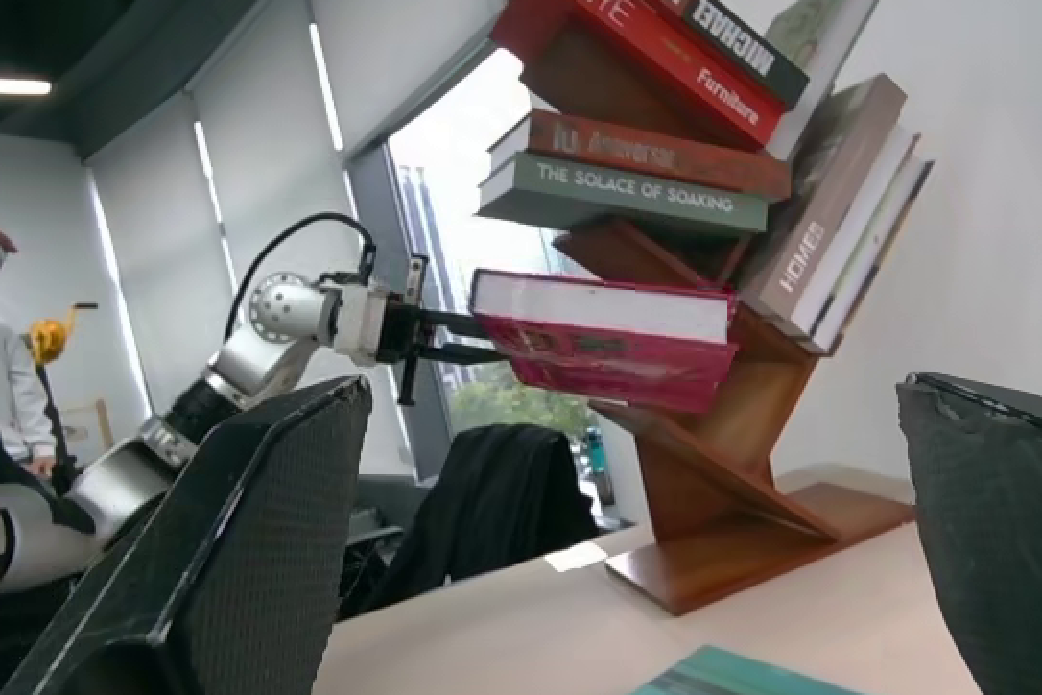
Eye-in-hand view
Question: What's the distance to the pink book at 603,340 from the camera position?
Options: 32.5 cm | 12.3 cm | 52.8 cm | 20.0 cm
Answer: 52.8 cm

